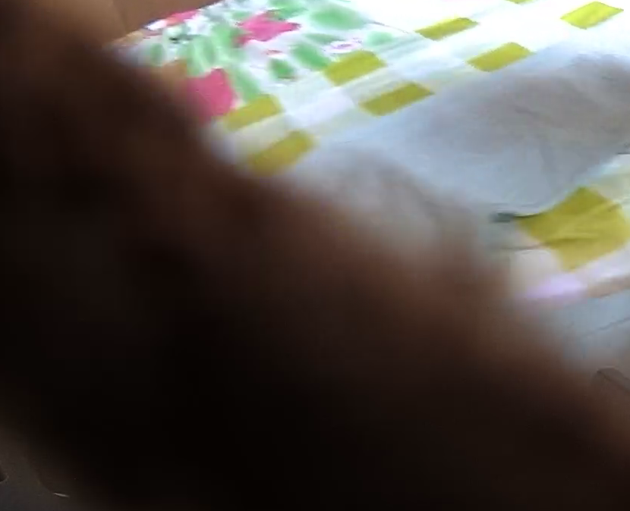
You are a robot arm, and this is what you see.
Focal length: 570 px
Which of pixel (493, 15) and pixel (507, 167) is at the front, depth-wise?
It looks like pixel (507, 167) is nearer.
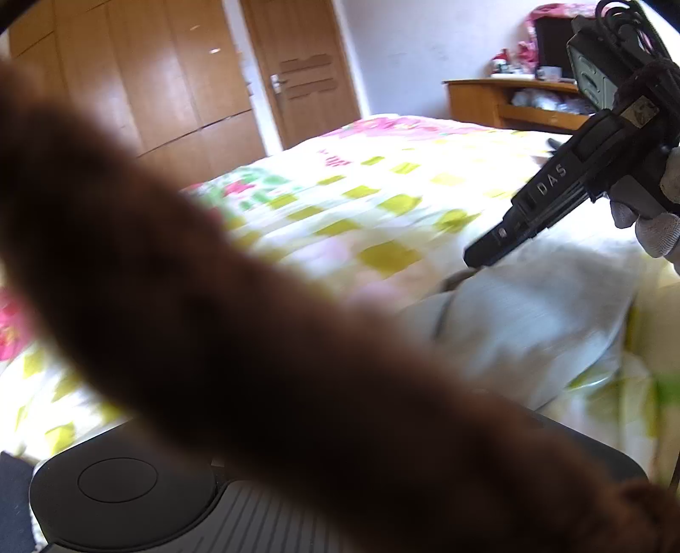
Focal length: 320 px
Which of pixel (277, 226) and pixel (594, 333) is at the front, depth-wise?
It looks like pixel (594, 333) is nearer.
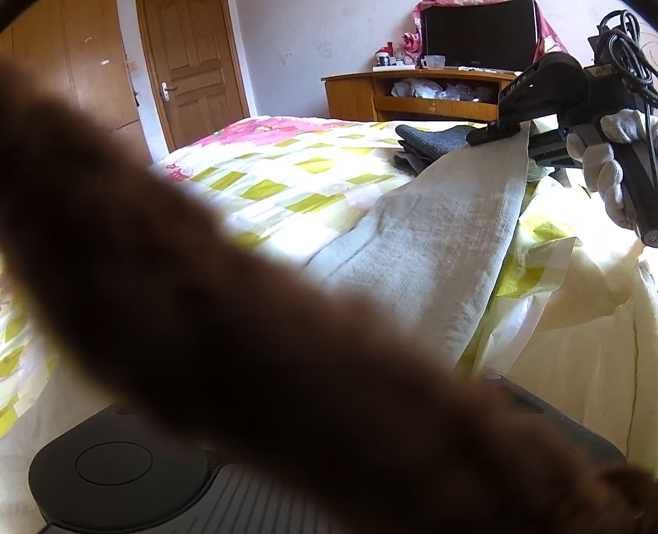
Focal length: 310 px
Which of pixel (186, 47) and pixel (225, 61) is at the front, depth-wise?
It looks like pixel (186, 47) is nearer.
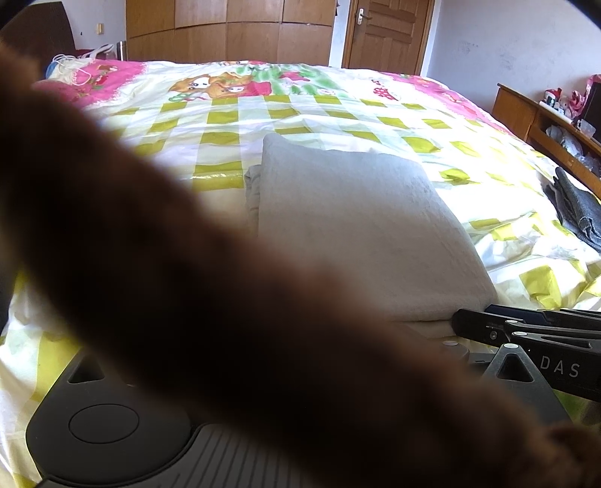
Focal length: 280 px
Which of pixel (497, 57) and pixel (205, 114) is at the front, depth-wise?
It looks like pixel (205, 114) is nearer.
